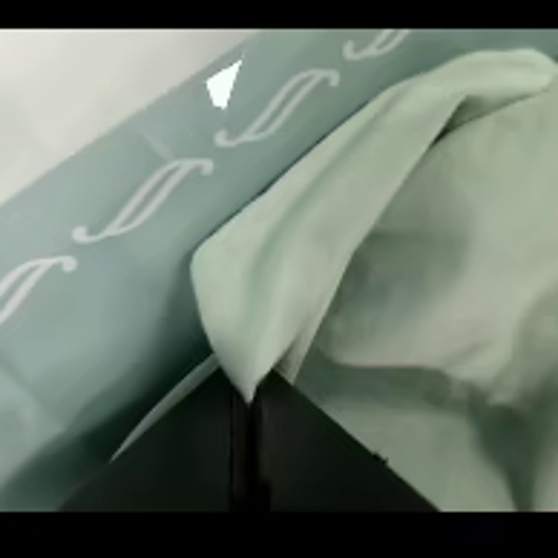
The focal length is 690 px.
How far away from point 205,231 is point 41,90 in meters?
0.054

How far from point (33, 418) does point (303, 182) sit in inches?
3.49

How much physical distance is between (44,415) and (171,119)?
0.080 metres

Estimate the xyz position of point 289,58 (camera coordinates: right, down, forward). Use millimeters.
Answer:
(2, -51, 159)

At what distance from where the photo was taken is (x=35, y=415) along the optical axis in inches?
6.65

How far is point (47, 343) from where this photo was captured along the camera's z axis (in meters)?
0.159

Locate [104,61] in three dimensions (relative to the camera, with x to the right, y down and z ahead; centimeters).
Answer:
(-3.4, -4.2, 13.3)

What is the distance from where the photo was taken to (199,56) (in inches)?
5.71

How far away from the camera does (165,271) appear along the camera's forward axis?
6.64 inches

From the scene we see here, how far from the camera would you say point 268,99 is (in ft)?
0.528

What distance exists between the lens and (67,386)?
170 mm

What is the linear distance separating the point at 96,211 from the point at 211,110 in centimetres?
3.4

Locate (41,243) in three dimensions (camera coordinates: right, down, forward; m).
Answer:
(-0.050, -0.008, 0.144)

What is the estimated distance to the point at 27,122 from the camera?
0.130 meters

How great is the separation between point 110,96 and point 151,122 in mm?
11

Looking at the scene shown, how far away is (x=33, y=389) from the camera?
0.538 feet

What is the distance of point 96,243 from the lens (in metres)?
0.152
